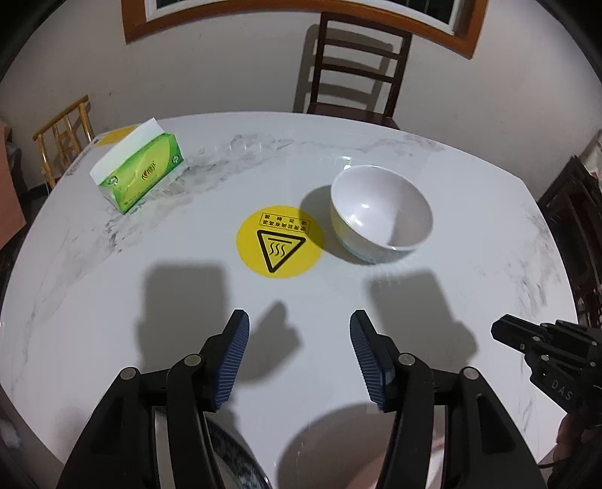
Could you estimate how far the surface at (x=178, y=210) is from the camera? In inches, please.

About 10.8 inches.

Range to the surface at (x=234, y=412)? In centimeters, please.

About 16.5 centimeters.

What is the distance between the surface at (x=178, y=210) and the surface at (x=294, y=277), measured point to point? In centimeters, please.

About 17.9 centimeters.

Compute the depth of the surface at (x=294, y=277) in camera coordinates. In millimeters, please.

About 237 millimeters.

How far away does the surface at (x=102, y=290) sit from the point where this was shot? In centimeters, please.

About 20.7 centimeters.

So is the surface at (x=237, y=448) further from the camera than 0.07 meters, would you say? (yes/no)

Yes.

